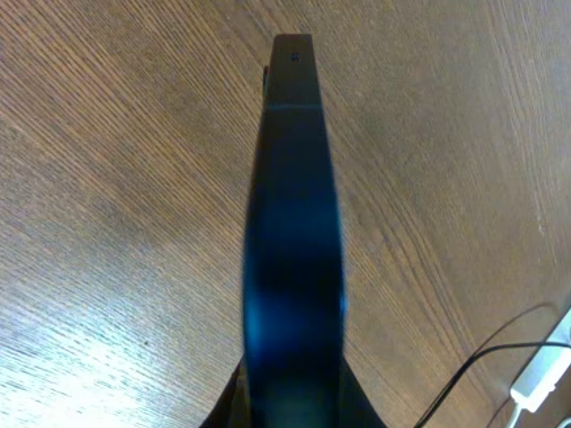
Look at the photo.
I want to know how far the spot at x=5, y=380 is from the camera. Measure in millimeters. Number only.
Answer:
215
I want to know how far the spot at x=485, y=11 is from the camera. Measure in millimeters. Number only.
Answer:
303
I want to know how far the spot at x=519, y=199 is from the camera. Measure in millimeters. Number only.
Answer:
415
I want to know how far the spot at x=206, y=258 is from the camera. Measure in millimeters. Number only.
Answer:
251
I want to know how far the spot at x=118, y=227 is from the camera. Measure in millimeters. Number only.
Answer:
218
